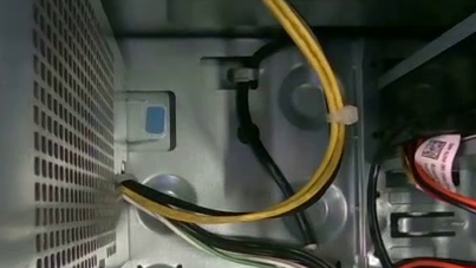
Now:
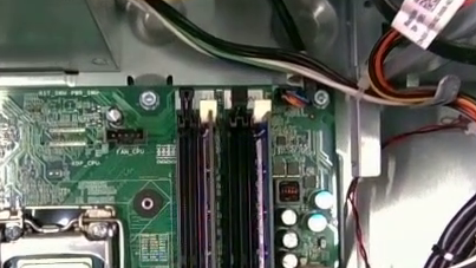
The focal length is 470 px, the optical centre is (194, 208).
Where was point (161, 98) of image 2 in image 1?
out of view
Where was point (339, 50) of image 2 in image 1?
[347, 234]
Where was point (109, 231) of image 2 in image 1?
out of view
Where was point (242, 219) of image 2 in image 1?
out of view
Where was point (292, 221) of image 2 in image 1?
out of view
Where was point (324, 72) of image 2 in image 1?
out of view
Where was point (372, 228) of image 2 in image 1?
out of view
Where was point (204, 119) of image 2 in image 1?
out of view
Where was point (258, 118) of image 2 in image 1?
out of view
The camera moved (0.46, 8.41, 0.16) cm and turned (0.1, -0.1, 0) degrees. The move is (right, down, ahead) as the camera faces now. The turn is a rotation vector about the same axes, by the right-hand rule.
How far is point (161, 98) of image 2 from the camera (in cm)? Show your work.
In image 1: out of view, so can't triangulate
Estimated depth ≈ 19.7 cm
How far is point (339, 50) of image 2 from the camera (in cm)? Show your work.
In image 1: (347, 234)
Lens distortion: small
With the camera's turn undone = (347, 234) rotated by (-0.1, 0.1, 0) degrees = (348, 235)
Disparity in y = 235 - 50 = 185 px
Pixels from centre = 235 - 208 = 27 px
Depth = (focal length × move down - pixels from centre × move ahead) / disparity = (470 × 8.41 - 27 × 0.16) / 185 = (3952.7 - 4.32) / 185 = 3948.38 / 185 = 21.3 cm
